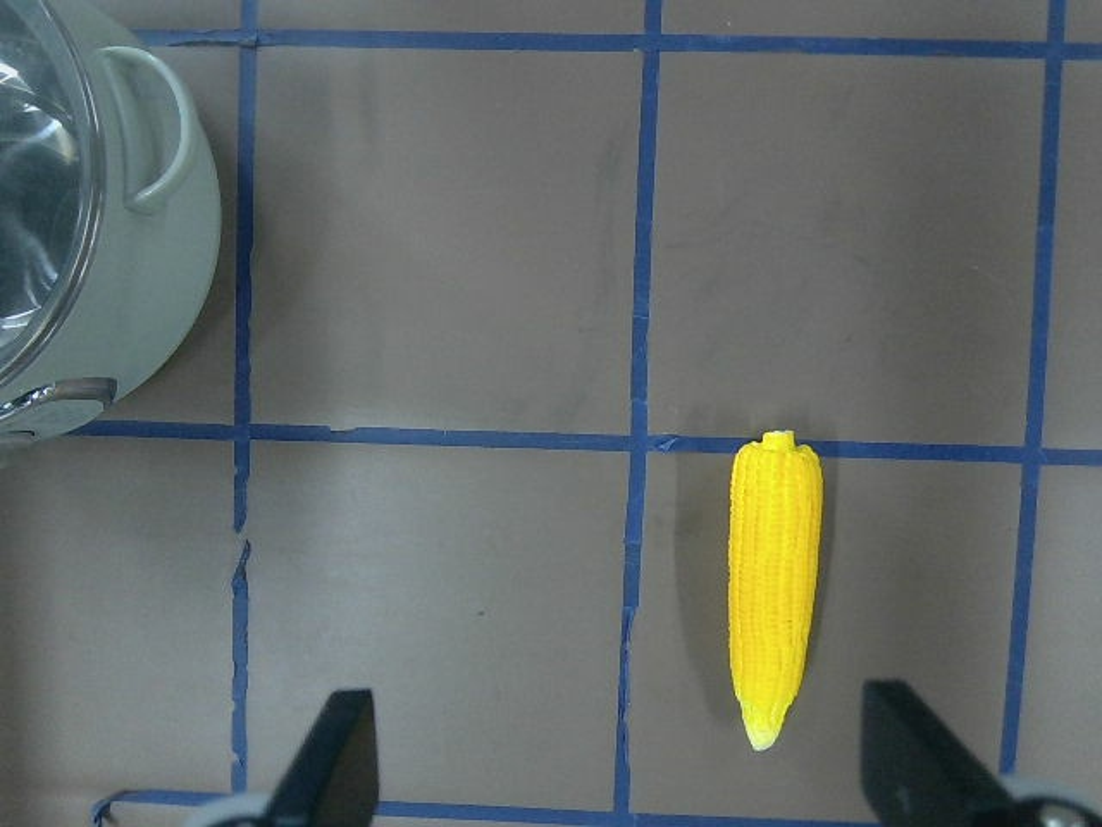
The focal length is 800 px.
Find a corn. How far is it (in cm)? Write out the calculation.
Location: (775, 474)
Edge pixels: (769, 747), (778, 432)
Span in pixels = sqrt((778 - 769)**2 + (747 - 432)**2) = 315 px
Actual span ~ 18.6 cm
Depth = focal length * actual span / span in pixels = 800 * 18.6 / 315 = 47.2 cm
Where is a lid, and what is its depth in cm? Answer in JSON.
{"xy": [47, 124], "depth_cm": 43.1}
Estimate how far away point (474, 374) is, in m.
0.49
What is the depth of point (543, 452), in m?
0.49
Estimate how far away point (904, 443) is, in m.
0.48
